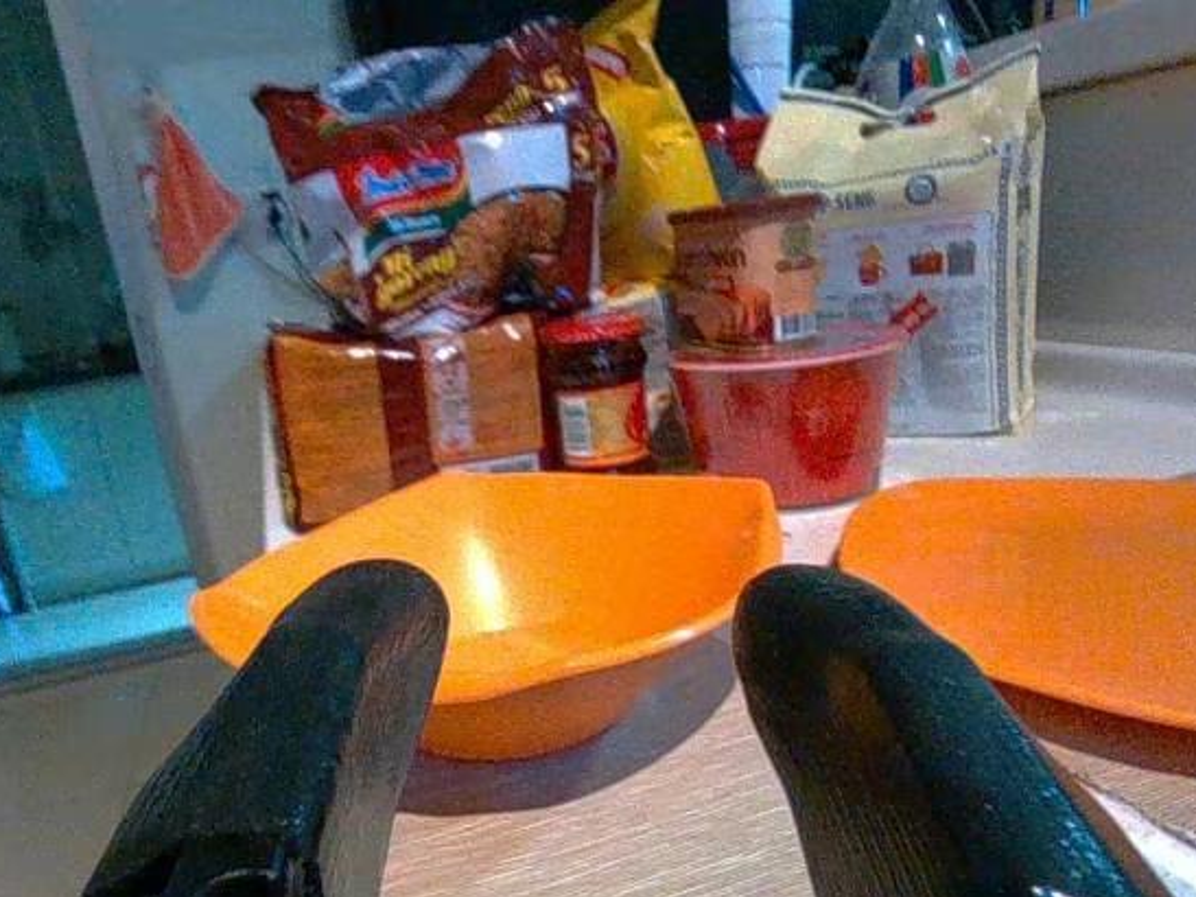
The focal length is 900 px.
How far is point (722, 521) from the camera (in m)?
0.33
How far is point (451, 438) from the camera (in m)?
0.55
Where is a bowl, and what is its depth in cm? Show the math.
Location: (786, 416)
Edges: (689, 432), (887, 409)
Span in pixels = √((887 - 689)² + (432 - 409)²) = 199 px
True span ≈ 10.4 cm
Depth = focal length × true span / span in pixels = 900 × 10.4 / 199 = 47.0 cm
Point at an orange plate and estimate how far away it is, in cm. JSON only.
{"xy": [578, 578], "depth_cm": 37.1}
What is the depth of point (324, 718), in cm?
6.7
